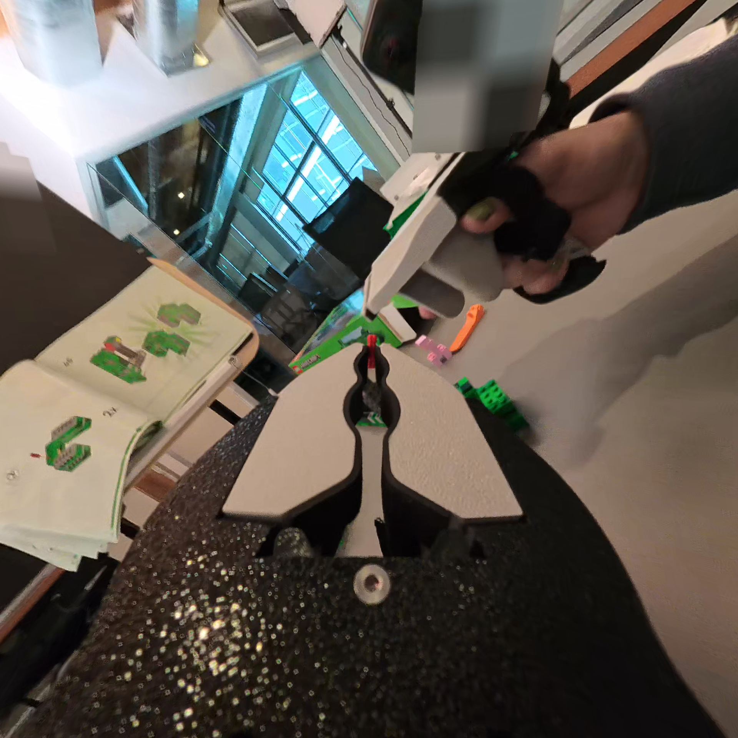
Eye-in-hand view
From the camera's point of view, which is nearer: the spot at column 604, row 518 or the spot at column 151, row 180?

spot at column 604, row 518

closer one? the spot at column 386, row 555 / the spot at column 324, row 146

spot at column 386, row 555

Kindly provide the distance between the spot at column 324, row 146 and the spot at column 386, row 555. Give it in m. Round it. Just the number.

5.7

Range to the spot at column 106, row 184 (m)? Round it. Just the number.

2.6

What's farther from the viewpoint: the spot at column 559, row 544 or the spot at column 58, row 137?

spot at column 58, row 137

